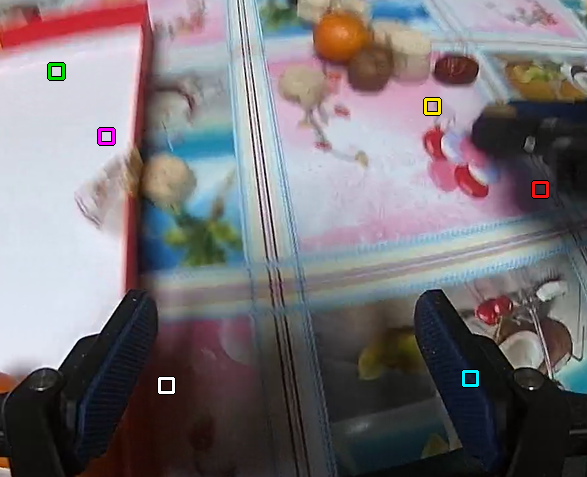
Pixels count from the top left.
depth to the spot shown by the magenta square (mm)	191
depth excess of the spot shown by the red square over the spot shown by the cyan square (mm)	105
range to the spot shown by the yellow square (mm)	209
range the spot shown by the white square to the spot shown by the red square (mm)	191
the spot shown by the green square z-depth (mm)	214
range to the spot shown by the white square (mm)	141
